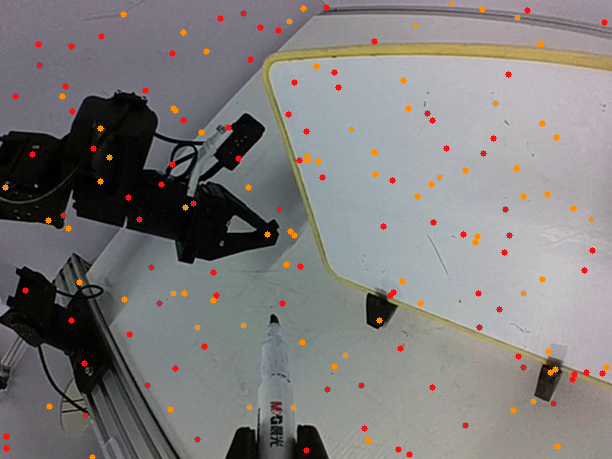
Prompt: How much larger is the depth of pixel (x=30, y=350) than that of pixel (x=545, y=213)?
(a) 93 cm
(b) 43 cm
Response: b

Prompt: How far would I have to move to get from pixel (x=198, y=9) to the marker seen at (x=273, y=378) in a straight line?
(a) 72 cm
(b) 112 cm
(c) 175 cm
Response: a

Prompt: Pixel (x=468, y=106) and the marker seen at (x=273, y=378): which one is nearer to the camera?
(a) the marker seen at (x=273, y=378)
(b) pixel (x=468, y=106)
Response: a

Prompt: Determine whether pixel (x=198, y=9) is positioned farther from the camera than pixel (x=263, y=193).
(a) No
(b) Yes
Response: b

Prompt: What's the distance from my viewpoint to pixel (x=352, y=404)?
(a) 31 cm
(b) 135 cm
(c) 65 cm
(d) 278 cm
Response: a

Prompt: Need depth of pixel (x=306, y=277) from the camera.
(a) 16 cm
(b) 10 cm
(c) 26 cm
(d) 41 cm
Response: d

